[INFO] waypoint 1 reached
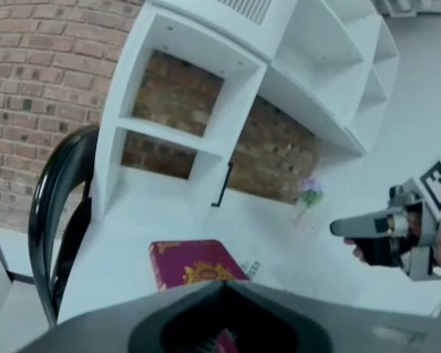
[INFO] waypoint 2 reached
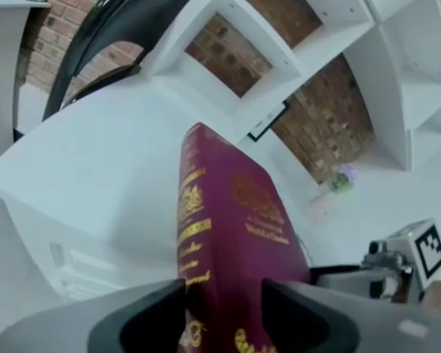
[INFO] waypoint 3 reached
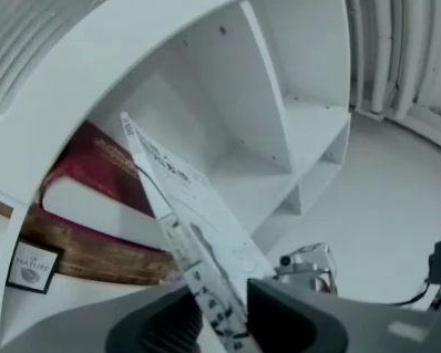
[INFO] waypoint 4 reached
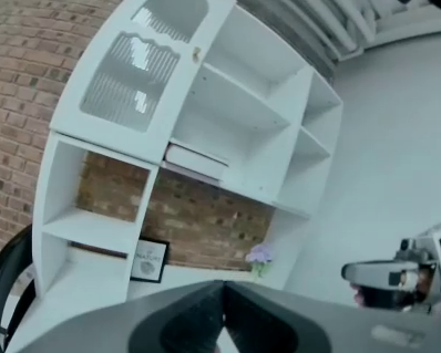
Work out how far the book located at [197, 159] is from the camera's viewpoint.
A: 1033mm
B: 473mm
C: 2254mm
B

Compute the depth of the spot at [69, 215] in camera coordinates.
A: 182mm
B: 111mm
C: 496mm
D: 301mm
C

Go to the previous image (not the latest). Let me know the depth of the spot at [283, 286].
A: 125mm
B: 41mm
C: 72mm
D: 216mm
C

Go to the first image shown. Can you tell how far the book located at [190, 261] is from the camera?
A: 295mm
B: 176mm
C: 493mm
A

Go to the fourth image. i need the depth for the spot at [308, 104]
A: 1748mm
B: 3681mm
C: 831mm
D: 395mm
C

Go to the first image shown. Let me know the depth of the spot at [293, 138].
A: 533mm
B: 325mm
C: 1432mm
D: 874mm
D

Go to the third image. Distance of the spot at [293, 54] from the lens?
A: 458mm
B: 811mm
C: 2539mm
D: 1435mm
A

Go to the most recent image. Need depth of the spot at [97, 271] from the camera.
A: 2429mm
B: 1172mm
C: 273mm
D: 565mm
D

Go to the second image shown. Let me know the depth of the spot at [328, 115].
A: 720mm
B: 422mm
A

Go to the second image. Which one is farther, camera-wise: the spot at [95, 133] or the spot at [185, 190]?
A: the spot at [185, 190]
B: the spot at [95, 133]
B

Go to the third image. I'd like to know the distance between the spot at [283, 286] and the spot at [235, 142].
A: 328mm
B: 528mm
B

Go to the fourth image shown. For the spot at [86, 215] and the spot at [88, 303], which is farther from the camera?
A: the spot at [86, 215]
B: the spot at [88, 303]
A

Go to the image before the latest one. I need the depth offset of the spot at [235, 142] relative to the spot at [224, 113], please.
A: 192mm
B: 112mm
B

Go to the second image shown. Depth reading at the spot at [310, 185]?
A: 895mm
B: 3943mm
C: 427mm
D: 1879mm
A

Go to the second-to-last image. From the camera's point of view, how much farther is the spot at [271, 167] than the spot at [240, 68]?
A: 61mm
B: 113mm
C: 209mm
C

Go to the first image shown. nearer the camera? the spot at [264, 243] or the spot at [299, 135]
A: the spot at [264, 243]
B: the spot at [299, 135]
A

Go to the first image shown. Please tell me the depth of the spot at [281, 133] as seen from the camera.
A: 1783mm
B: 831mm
B

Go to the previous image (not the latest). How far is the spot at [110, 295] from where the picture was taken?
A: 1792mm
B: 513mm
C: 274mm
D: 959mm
B

